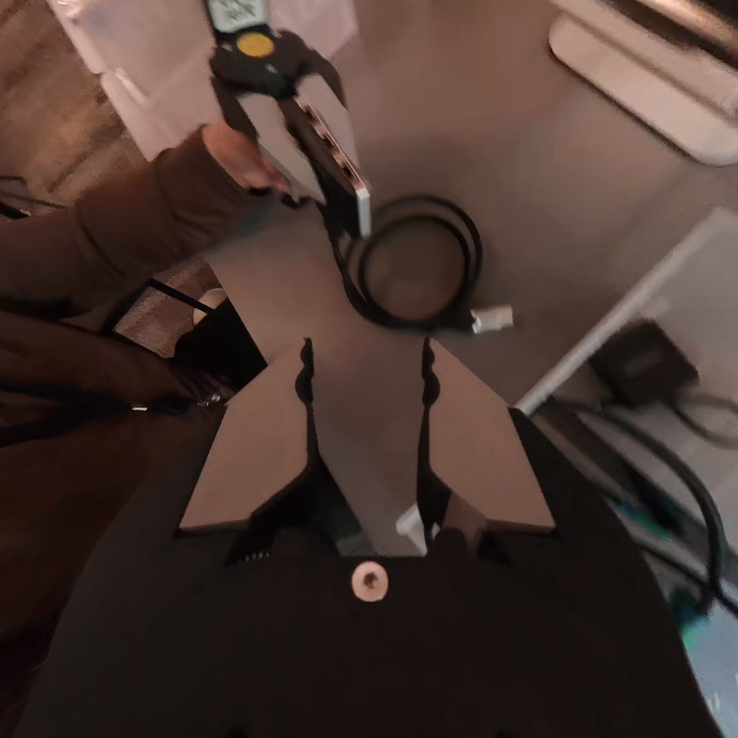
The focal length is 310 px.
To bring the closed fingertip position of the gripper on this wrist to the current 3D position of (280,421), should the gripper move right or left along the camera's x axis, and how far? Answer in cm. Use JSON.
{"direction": "left", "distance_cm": 2.4}

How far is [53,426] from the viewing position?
12.87 inches

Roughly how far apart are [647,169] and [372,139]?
0.937ft

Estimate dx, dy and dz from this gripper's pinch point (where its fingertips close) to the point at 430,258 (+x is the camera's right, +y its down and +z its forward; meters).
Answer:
(0.067, -0.105, 0.181)

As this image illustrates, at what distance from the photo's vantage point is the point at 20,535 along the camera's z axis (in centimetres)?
25.8

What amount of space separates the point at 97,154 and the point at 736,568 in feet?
8.450

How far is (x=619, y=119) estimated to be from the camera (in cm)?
30.8

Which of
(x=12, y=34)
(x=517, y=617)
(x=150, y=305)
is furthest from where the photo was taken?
(x=12, y=34)

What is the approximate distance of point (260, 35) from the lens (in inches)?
9.59

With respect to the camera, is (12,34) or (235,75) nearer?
(235,75)

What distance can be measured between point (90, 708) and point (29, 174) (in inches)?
111.48

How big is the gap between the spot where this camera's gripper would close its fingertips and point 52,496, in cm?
34.6

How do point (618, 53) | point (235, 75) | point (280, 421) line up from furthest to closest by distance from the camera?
point (618, 53) > point (235, 75) > point (280, 421)

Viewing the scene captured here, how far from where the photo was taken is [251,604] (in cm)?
4.7

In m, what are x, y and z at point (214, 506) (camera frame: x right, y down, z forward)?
(-0.032, 0.029, 0.065)

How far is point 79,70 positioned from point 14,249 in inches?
100.13

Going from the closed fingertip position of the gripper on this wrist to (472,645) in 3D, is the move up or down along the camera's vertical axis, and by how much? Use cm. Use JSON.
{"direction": "down", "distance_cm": 5.2}

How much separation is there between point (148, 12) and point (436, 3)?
1.252 feet

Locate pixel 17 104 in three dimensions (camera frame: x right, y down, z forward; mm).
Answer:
(-2185, -1641, 1922)

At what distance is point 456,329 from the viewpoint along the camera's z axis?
31.5 cm

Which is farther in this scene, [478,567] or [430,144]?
[430,144]

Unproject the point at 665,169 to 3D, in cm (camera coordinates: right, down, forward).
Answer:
(27.9, -18.7, 29.1)

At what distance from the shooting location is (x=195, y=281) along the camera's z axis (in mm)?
1361

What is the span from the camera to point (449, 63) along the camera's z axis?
1.190 feet

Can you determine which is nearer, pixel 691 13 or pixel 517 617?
pixel 517 617

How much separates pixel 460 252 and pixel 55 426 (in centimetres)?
46.7

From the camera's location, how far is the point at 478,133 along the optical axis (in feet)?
1.120
